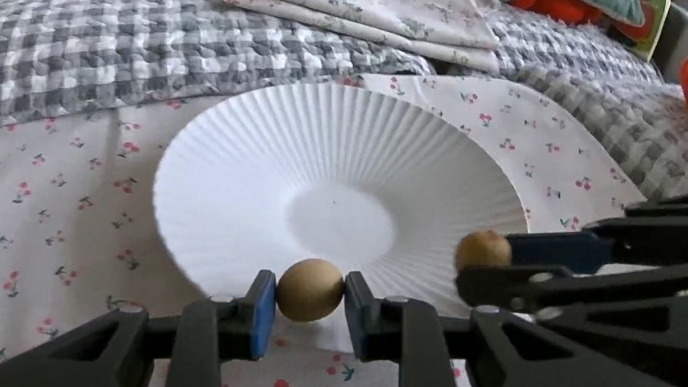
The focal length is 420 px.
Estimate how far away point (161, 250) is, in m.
0.23
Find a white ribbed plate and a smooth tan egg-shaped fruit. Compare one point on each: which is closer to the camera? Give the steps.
White ribbed plate: pixel (286, 174), depth ≈ 27.2 cm
Smooth tan egg-shaped fruit: pixel (311, 285), depth ≈ 14.4 cm
Comparison: 14.4 < 27.2
Closer to the camera: smooth tan egg-shaped fruit
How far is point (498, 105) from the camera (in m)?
0.38
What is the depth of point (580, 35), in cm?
54.8
